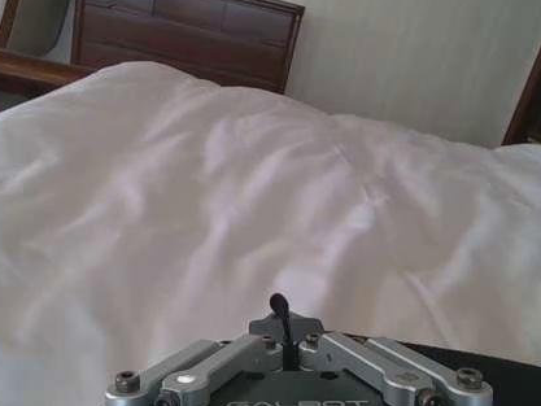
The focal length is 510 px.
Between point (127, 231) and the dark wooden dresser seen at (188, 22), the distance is 242 cm.
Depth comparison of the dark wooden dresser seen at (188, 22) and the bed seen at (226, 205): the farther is the dark wooden dresser.
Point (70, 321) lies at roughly 31 cm from the camera.
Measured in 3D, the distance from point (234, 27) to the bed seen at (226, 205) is 230 cm.
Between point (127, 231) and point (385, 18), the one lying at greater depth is point (385, 18).
